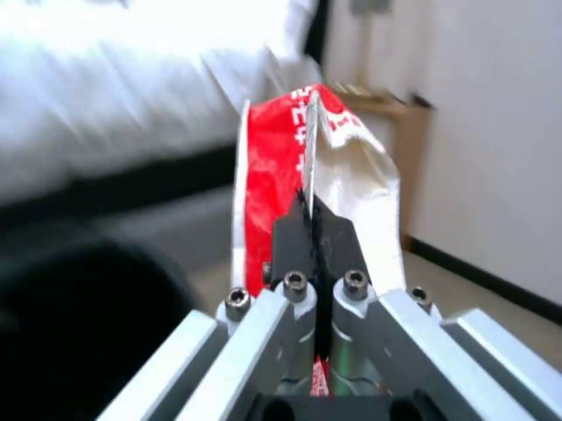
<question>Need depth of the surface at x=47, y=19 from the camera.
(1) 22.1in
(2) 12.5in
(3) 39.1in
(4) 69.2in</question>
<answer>(1)</answer>
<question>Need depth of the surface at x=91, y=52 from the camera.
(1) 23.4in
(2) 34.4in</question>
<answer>(1)</answer>
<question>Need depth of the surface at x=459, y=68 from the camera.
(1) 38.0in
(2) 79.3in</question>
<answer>(1)</answer>
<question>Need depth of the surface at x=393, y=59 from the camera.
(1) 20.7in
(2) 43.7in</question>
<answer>(2)</answer>
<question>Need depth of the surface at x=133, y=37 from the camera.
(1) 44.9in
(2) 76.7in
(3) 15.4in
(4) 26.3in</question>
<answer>(4)</answer>
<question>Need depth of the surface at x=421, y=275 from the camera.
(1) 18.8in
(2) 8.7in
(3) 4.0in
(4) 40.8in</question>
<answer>(4)</answer>
